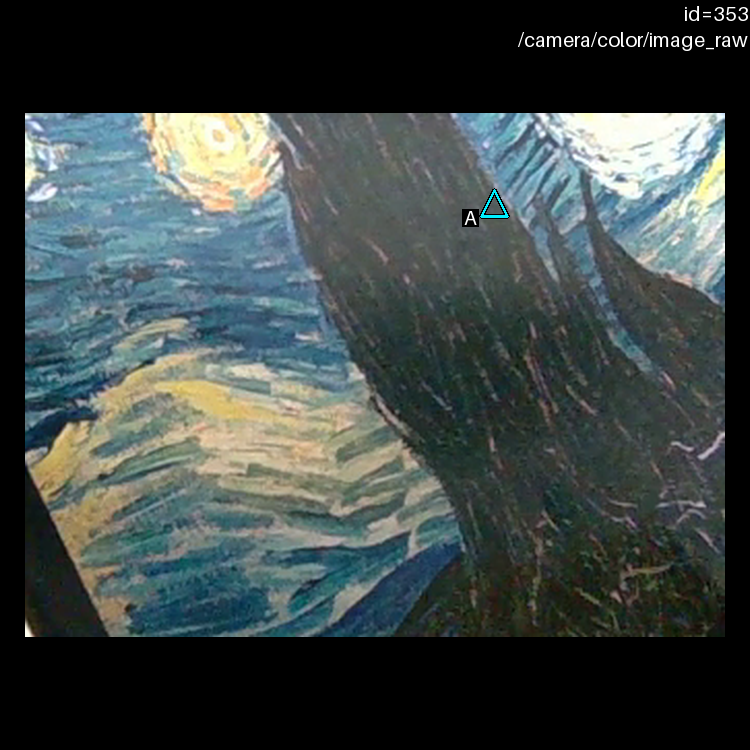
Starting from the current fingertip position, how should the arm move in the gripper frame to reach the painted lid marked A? Right: 2.3 cm / up: 3.4 cm / forward: 3.5 cm
